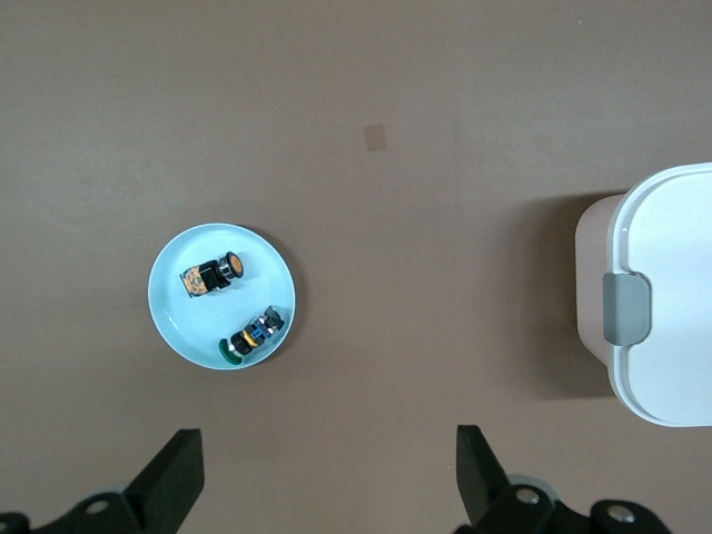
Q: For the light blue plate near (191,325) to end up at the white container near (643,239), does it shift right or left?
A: Right.
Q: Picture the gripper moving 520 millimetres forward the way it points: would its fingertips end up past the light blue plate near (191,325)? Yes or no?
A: Yes.
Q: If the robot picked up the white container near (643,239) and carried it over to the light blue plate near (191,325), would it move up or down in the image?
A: Down.
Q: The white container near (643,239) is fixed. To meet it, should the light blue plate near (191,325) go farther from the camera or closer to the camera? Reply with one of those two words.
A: Closer.
